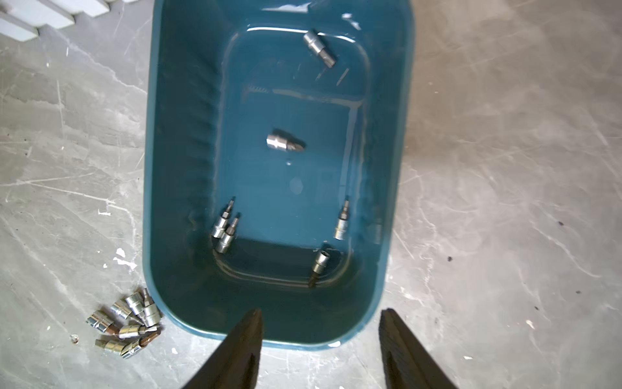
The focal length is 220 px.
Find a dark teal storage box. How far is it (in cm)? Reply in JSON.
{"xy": [238, 80], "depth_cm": 19.9}
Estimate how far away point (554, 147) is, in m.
0.203
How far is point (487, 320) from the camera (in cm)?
21.6
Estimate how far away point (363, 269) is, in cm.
16.5
